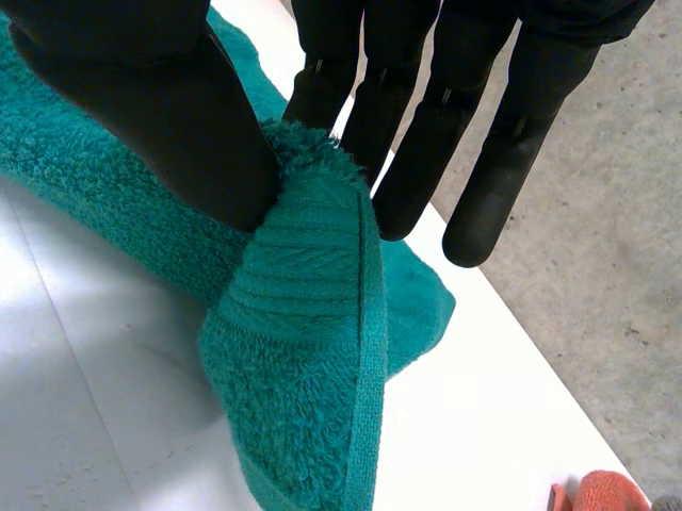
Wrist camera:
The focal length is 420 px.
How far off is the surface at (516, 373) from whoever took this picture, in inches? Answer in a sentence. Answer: From the viewpoint of this photo, the surface at (516, 373) is 17.0 in away.
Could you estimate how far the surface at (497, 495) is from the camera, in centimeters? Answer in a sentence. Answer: In camera coordinates, the surface at (497, 495) has a depth of 28.6 cm.
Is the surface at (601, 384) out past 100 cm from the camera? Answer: No
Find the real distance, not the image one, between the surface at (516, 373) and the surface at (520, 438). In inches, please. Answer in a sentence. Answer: The vector from the surface at (516, 373) to the surface at (520, 438) has a length of 3.5 in.
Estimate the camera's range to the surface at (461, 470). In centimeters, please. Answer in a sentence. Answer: The camera sees the surface at (461, 470) at a depth of 27.6 cm.
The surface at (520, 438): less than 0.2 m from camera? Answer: No
